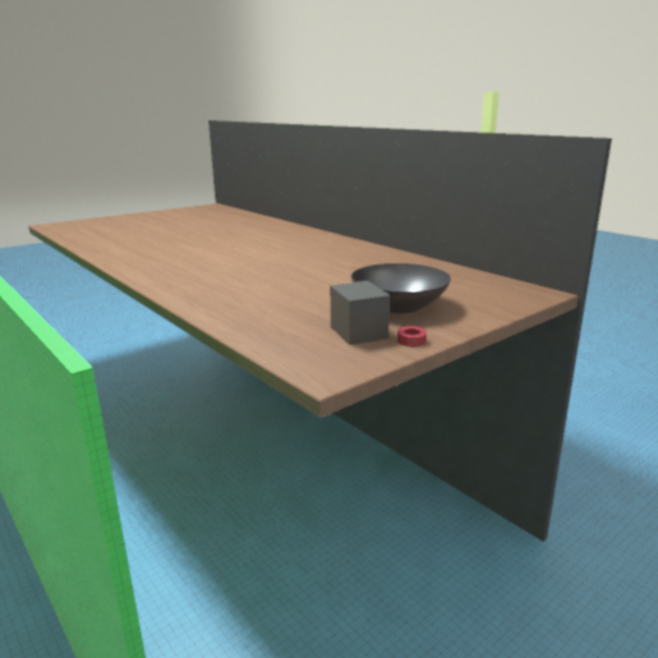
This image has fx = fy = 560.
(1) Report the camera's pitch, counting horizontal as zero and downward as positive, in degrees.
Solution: 22 degrees
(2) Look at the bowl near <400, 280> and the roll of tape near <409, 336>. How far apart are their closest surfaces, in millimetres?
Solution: 71 millimetres
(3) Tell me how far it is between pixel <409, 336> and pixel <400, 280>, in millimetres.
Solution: 291 millimetres
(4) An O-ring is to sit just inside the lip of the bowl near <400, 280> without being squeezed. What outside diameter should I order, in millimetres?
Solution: 203 millimetres
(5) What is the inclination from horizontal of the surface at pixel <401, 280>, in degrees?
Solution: 46 degrees
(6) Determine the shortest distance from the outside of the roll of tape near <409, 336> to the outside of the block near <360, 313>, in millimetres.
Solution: 16 millimetres
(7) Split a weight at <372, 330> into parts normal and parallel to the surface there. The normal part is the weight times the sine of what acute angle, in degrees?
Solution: 0 degrees
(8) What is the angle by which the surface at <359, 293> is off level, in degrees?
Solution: 1 degree
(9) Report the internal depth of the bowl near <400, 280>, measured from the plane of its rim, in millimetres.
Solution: 64 millimetres
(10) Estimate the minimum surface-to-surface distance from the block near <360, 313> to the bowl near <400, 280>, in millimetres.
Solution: 9 millimetres
